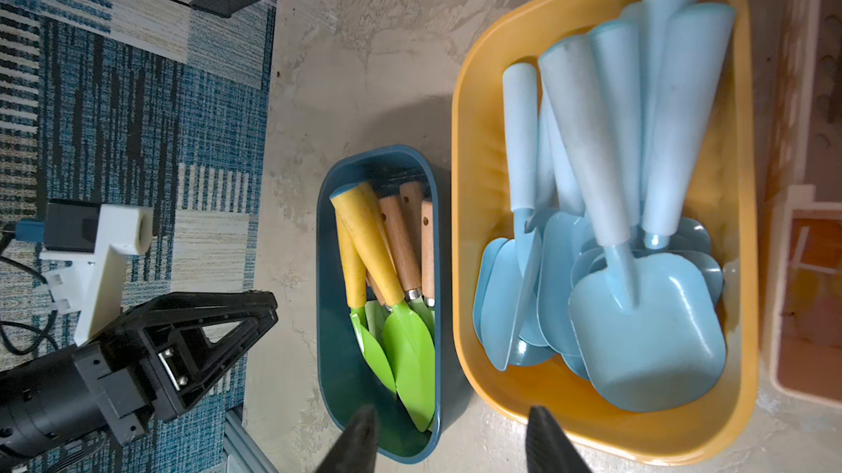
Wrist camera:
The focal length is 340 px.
If the image were mirrored left to right before planning, on which side, left or right, would the yellow plastic bin at (682, 436) appear?
=> left
Would the yellow plastic bin at (682, 436) survive a crop that discards the left half of the image?
=> yes
